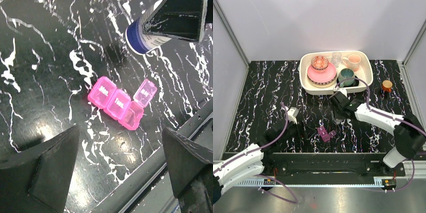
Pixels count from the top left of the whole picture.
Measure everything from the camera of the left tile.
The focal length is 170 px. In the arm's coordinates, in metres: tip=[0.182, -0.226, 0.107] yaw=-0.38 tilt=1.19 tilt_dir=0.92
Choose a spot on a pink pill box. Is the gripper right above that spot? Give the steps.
Pink pill box: pixel (117, 104)
Spot straight below the gripper: (79, 137)
Error right in the image ≈ 0.044 m
Error up in the image ≈ 0.047 m
Image right, in the arm's axes = (cos(yaw), sin(yaw)) = (cos(-0.38), sin(-0.38)) = (0.929, -0.371)
Image up, in the arm's axes = (-sin(yaw), cos(yaw)) = (0.371, 0.929)
Move = error right × image right + error up × image up = 0.044 × (0.929, -0.371) + 0.047 × (0.371, 0.929) = (0.058, 0.027) m
Target = tip + move = (0.182, -0.226) + (0.058, 0.027) = (0.240, -0.199) m
Length of the move = √(0.058² + 0.027²) = 0.064 m
Lined up (within 0.02 m)? 0.064 ≥ 0.02, so no
